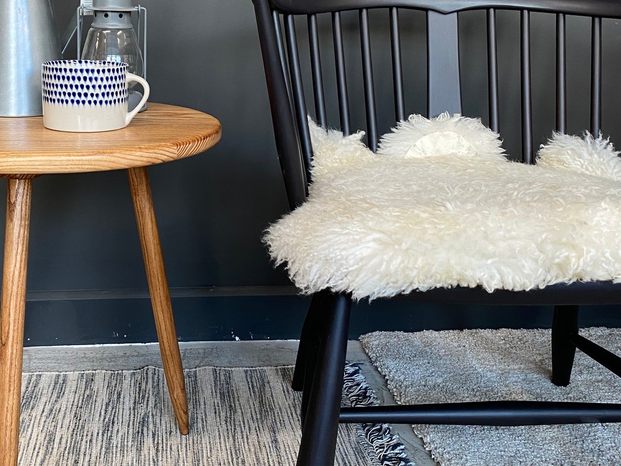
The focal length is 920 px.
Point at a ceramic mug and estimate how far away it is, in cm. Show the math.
Location: (88, 95)
Endpoints: (43, 95), (148, 95)
Size in pixels = 148 − 43 = 105 px
Real size ≈ 12.1 cm
Depth = focal length × real size ÷ size in pixels = 920 × 12.1 ÷ 105 = 106.0 cm
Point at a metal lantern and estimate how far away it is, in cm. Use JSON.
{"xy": [110, 19], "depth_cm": 117.7}
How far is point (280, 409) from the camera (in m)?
1.293
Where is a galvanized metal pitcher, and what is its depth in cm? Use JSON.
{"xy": [13, 33], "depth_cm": 113.2}
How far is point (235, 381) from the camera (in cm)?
136.7
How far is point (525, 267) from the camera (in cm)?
86.4
